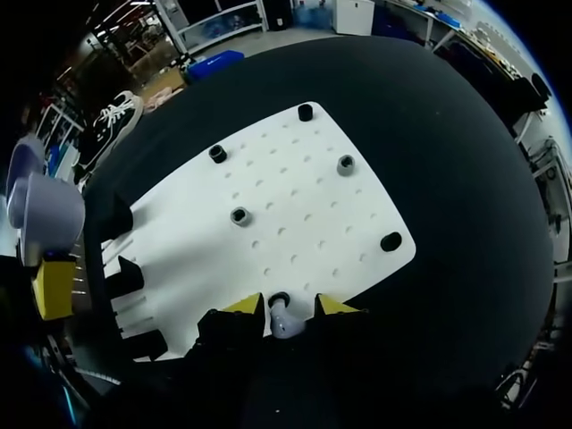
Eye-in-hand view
Between the pale earbud located at (283,324) and the white board located at (295,215), the lens is nearest to the pale earbud.
Comparing pixel (202,118) and pixel (270,192), the more distant object is pixel (202,118).
Pixel (320,296) sits 10.6 cm from the camera.
From where the picture was taken, pixel (260,236) is about 12.5 cm away.
From the look of it, pixel (423,182) is 12.7 cm from the camera.
Measured point to point, the pale earbud located at (283,324) and the white board located at (295,215) are 6.9 cm apart.
distance from pixel (270,192) to pixel (358,315) is roughly 9.7 cm
Pixel (334,86) lies at roughly 16.1 cm from the camera.
